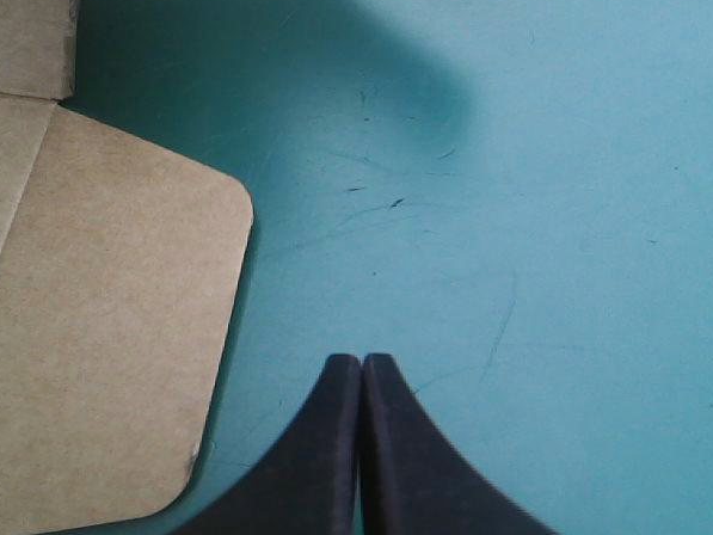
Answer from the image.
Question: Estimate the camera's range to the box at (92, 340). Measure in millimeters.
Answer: 213 mm or so.

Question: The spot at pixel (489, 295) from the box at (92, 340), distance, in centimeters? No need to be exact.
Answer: roughly 15 cm

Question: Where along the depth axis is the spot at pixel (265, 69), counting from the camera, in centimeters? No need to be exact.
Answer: 26 cm, roughly.

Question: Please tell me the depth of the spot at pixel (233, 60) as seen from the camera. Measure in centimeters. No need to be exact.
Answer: Depth: 26 cm.

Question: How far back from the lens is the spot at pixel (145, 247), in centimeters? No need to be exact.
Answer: Estimated at 22 cm.

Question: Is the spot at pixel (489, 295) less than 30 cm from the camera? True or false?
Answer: true

